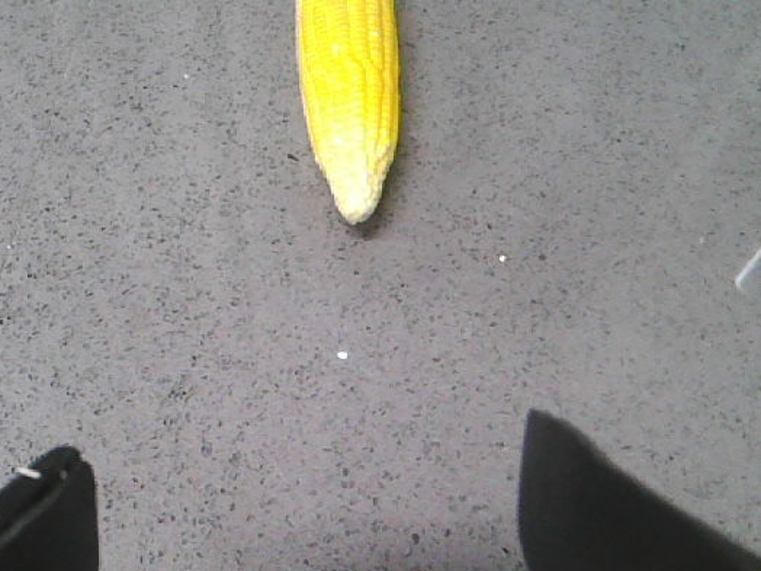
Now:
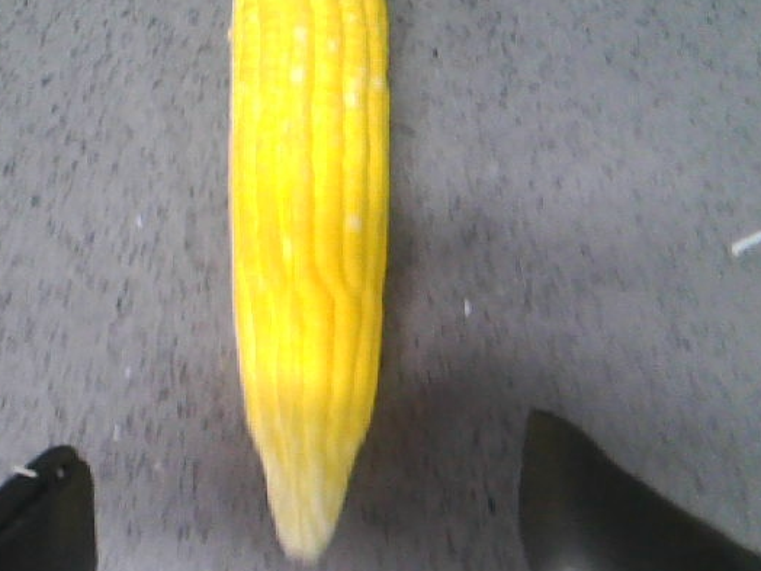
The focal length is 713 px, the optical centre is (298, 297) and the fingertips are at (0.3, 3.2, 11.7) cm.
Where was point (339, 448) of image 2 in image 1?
[374, 149]
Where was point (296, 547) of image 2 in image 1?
[352, 210]
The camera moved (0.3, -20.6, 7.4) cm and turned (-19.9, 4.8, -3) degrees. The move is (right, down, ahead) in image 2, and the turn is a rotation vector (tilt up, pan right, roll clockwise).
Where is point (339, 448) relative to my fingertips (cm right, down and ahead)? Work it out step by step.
Match in image 1: (374, 149)
Lens distortion: small
Without the rotation = (374, 149) rotated by (19.9, -4.8, 3) degrees = (336, -137)
Shift in y = -137 − 448 = -585 px
Pixels from centre = -137 − 297 = -434 px
Depth = (focal length × move down − pixels from centre × move ahead) ÷ shift = (713 × (-20.6) − (-434) × 7.4) ÷ (-585) = (-14687.8 − (-3211.6)) ÷ (-585) = -11476.2 ÷ (-585) = 19.6 cm
Right of the camera = (x − centre x) × depth ÷ focal length = (339 − 298) × 19.6 ÷ 713 = 1.1 cm
Down from the camera = (y − centre y) × depth ÷ focal length = (448 − 297) × 19.6 ÷ 713 = 4.2 cm
From the fingertips = (right, down, depth) − fingertips = (1.1, 4.2, 19.6) − (0.3, 3.2, 11.7) = (0.8, 1.0, 7.9) cm
Between the fingers? no
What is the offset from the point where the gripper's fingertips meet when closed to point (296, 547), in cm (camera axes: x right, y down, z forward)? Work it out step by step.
Match in image 1: (352, 210)
Lens distortion: small
Without the rotation = (352, 210) rotated by (19.9, -4.8, 3) degrees = (306, -61)
Shift in y = -61 − 547 = -608 px
Pixels from centre = -61 − 297 = -358 px
Depth = (focal length × move down − pixels from centre × move ahead) ÷ shift = (713 × (-20.6) − (-358) × 7.4) ÷ (-608) = (-14687.8 − (-2649.2)) ÷ (-608) = -12038.6 ÷ (-608) = 19.8 cm
Right of the camera = (x − centre x) × depth ÷ focal length = (296 − 298) × 19.8 ÷ 713 = -0.1 cm
Down from the camera = (y − centre y) × depth ÷ focal length = (547 − 297) × 19.8 ÷ 713 = 6.9 cm
From the fingertips = (right, down, depth) − fingertips = (-0.1, 6.9, 19.8) − (0.3, 3.2, 11.7) = (-0.4, 3.7, 8.1) cm
Between the fingers? no
